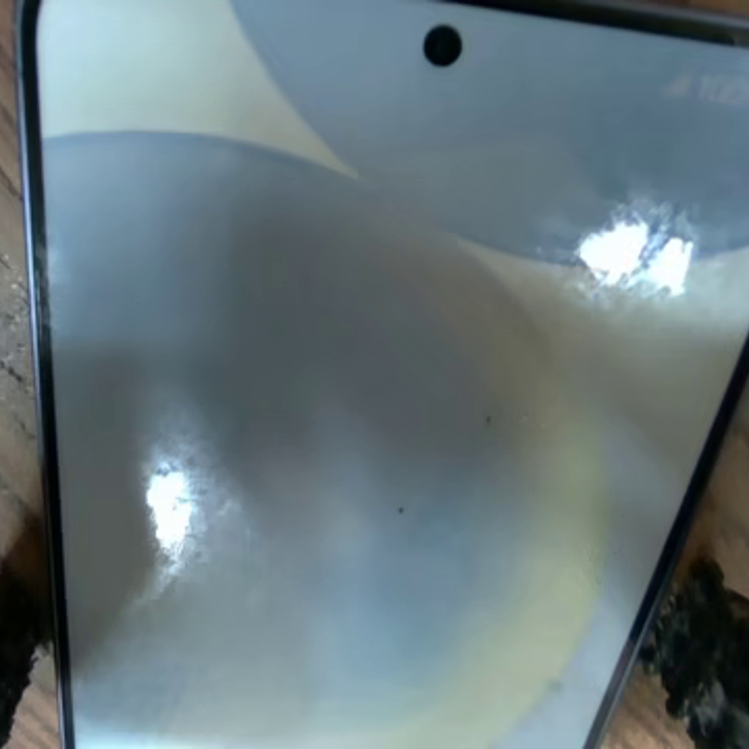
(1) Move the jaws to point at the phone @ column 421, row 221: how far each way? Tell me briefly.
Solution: I'd say 0.7 centimetres to the right and 5.5 centimetres up.
